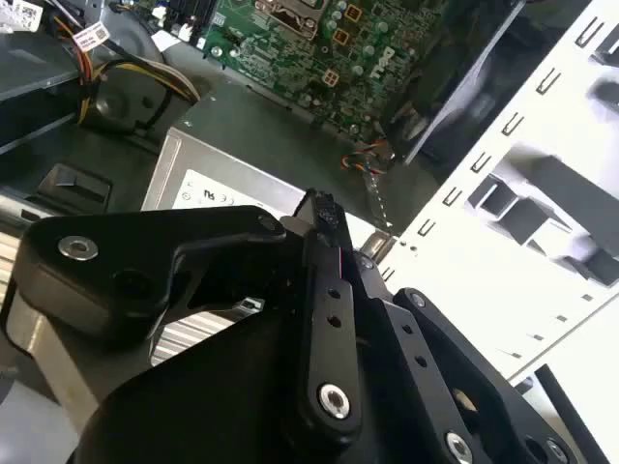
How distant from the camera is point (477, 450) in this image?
0.210ft

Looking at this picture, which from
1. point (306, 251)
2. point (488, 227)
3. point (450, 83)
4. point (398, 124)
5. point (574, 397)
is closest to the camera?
point (306, 251)

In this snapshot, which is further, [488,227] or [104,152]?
[488,227]

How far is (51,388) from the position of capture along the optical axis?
6.6 cm

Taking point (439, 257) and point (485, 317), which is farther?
point (485, 317)

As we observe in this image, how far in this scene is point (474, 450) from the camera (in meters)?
0.064

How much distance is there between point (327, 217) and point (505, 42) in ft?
0.431

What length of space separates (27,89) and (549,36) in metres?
0.290

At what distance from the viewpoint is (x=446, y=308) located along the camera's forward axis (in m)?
0.472

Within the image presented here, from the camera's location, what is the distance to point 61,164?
0.218 m

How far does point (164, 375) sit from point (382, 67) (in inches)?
12.31

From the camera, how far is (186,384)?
0.062 metres

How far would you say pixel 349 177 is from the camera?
0.917 ft

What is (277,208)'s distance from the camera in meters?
0.225

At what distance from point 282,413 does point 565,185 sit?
0.364 meters

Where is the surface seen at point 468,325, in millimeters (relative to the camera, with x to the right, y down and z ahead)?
(205, 121, 488)

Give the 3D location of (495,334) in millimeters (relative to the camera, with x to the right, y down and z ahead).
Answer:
(245, 136, 498)

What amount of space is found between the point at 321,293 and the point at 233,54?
272 mm

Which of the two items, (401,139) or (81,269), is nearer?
(81,269)

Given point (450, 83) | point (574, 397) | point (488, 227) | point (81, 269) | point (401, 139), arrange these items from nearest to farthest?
point (81, 269) < point (450, 83) < point (401, 139) < point (488, 227) < point (574, 397)

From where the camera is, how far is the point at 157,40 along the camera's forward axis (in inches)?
12.15

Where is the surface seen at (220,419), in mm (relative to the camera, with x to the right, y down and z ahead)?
(-14, 29, 59)

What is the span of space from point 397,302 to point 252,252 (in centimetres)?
4.4
